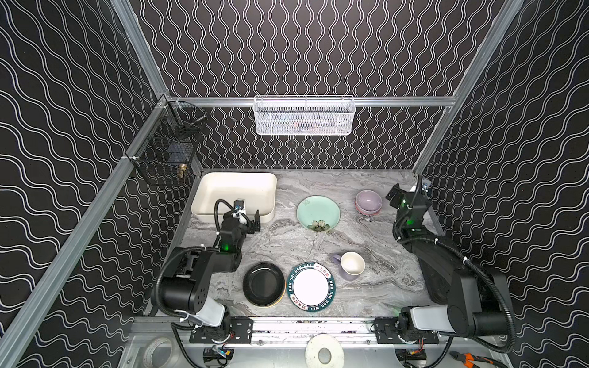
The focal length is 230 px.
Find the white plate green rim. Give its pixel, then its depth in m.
(311, 286), 0.854 m
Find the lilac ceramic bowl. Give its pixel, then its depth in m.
(367, 202), 1.047 m
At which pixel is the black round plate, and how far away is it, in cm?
(259, 282), 84.4 cm
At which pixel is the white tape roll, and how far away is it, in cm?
(316, 342), 73.6 cm
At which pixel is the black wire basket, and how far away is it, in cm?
(163, 156), 94.9 cm
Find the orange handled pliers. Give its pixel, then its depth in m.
(469, 360), 0.702 m
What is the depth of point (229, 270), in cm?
67.0
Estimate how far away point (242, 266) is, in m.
0.900
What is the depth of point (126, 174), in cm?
69.4
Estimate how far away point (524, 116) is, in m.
0.665
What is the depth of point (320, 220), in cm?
101.8
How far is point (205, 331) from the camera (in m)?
0.692
